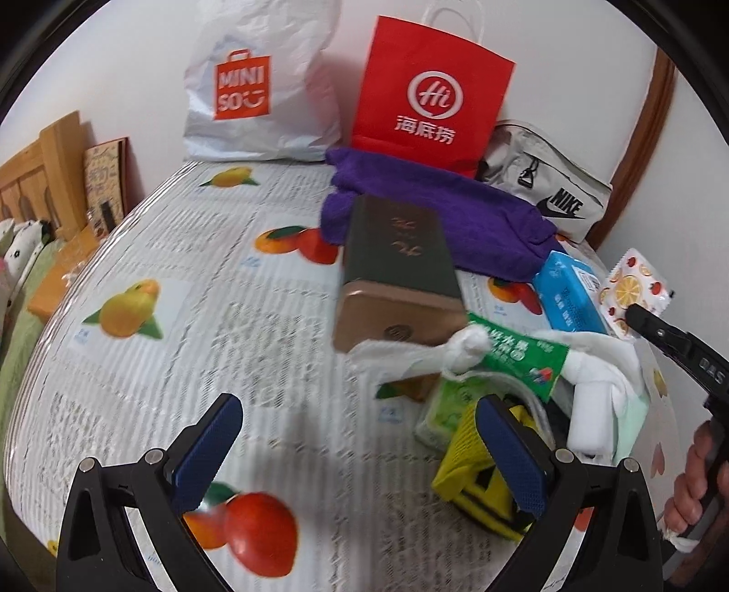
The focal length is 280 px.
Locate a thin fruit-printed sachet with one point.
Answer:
(630, 292)

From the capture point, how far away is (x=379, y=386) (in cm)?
18.6

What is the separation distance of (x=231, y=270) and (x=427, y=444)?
20.6 centimetres

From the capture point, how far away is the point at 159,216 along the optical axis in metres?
0.252

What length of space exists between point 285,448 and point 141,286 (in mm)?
186

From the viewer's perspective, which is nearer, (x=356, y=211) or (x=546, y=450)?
(x=546, y=450)

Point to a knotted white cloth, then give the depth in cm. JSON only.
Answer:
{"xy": [436, 354], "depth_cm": 16.5}

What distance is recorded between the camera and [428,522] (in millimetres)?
133

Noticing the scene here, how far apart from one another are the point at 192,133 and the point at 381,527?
1.734 feet

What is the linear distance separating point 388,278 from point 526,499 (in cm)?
13.3

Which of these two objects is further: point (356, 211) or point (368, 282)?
point (356, 211)

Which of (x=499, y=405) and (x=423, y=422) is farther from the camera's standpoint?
(x=423, y=422)

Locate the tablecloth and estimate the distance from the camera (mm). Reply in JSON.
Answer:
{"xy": [191, 318], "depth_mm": 184}

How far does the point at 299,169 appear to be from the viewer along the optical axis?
368 mm

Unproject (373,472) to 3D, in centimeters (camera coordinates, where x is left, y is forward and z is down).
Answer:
(-0.8, 14.8, 9.3)

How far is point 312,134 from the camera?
1.135ft

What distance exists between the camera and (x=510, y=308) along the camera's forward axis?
0.271 metres

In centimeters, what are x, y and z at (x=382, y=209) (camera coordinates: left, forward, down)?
(-1.9, 21.3, -8.6)

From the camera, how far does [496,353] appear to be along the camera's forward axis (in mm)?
193

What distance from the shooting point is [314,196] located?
32.3cm
